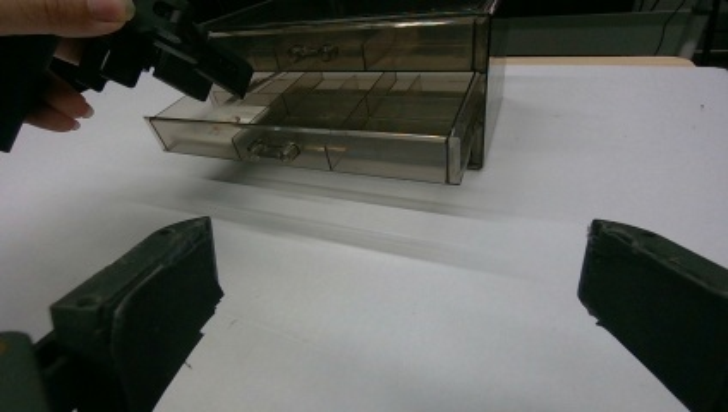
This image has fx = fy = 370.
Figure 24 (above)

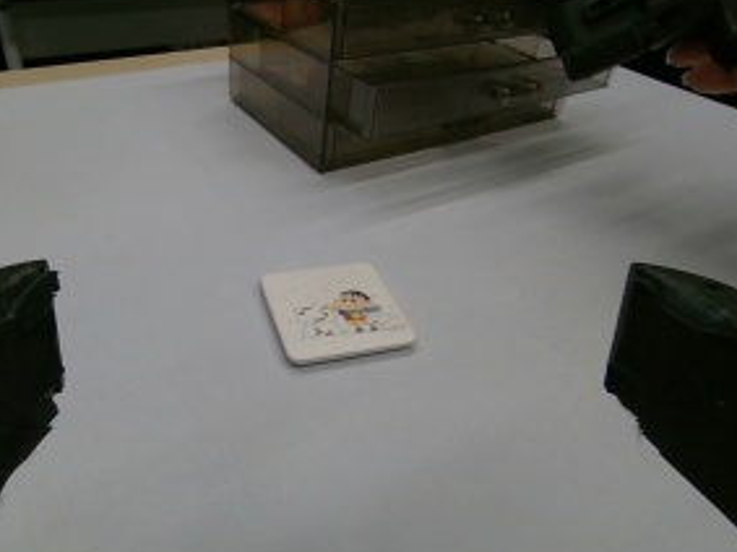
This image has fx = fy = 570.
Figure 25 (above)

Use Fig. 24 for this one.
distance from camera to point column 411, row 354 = 163 millimetres.
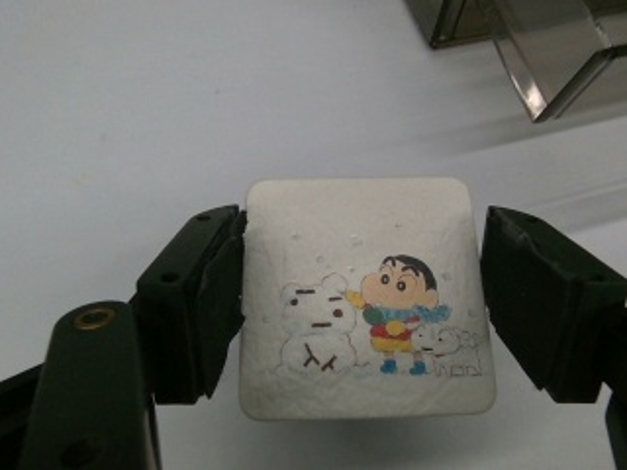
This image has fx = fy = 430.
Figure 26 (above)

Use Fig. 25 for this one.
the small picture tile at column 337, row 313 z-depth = 252 millimetres.
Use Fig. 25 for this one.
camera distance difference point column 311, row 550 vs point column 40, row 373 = 93 millimetres.
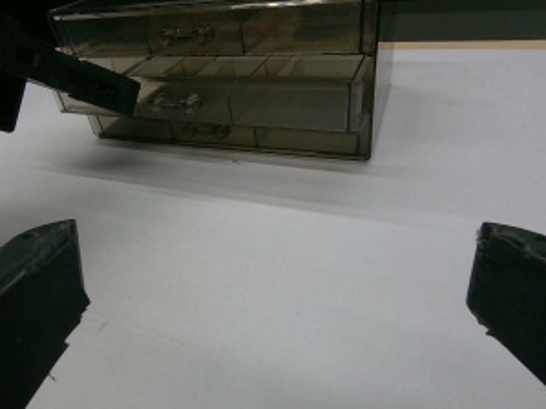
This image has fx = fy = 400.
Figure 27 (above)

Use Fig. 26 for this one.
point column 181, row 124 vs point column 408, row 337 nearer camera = Point column 408, row 337.
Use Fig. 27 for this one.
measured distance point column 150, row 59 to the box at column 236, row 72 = 65 millimetres.
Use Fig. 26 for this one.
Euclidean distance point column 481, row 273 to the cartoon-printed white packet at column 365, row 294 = 26 millimetres.
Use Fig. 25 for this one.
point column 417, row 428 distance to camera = 217 millimetres.
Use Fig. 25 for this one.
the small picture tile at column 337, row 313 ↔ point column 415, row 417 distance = 58 millimetres.
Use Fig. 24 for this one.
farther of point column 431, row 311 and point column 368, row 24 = Point column 368, row 24.
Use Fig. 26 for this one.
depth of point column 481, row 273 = 91 millimetres.
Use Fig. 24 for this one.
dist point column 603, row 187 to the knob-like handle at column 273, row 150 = 208 millimetres.
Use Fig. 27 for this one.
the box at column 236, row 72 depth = 258 millimetres.
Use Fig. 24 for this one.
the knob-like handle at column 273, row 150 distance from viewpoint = 234 millimetres.
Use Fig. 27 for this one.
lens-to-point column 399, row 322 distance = 172 millimetres.
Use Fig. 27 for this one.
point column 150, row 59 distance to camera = 272 millimetres.
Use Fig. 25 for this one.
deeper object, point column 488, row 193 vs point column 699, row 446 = Point column 488, row 193.
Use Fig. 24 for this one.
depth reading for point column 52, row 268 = 244 millimetres.
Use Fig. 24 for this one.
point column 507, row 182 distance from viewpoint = 250 millimetres.
